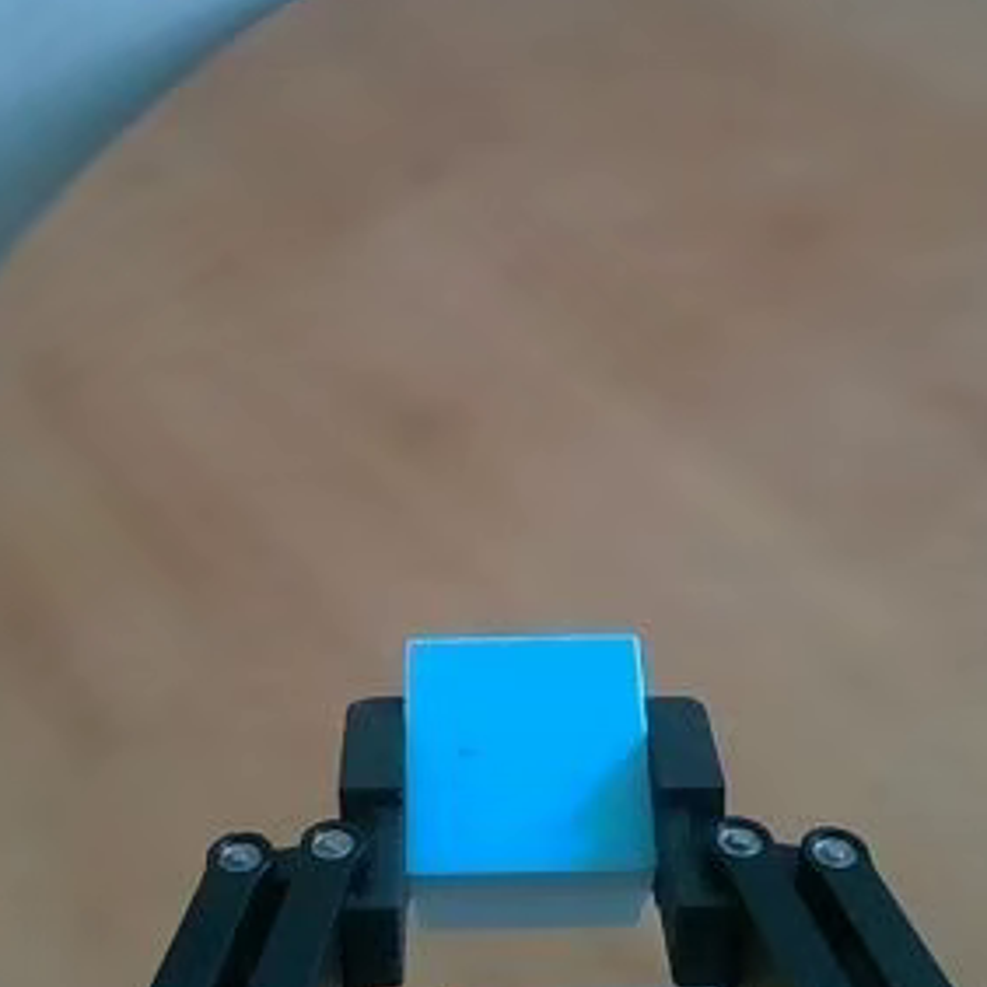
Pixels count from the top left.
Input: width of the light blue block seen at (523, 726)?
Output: 1.1 in.
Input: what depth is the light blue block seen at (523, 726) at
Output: 6.3 in.
